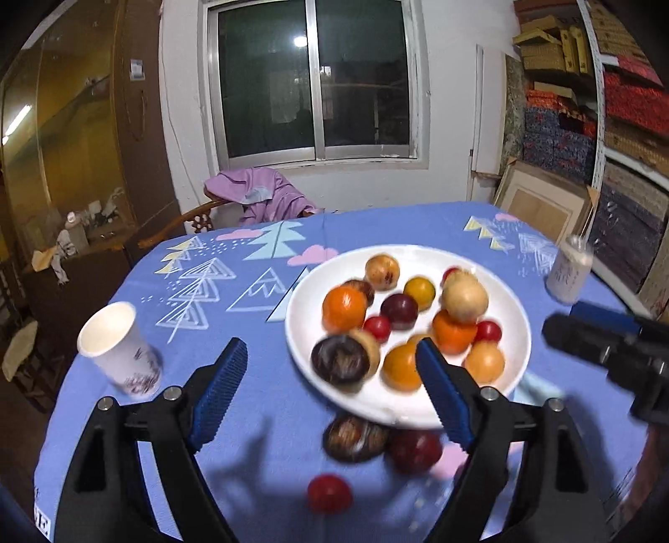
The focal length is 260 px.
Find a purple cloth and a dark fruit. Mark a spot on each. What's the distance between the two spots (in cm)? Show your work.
Purple cloth: at (268, 196), depth ≈ 95.2 cm
Dark fruit: at (400, 308), depth ≈ 24.3 cm
Offset in the image plane ≈ 46.0 cm
Depth offset = 95.2 − 24.3 = 70.9 cm
Total distance = √(offset in the image plane² + depth offset²) = √(46.0² + 70.9²) = 84.5 cm
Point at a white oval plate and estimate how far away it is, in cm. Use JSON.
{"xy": [377, 402], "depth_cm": 18.6}
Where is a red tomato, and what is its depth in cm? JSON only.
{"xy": [328, 493], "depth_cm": 11.7}
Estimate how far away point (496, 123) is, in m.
1.066
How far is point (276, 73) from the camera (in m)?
1.022
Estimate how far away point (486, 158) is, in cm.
120.2
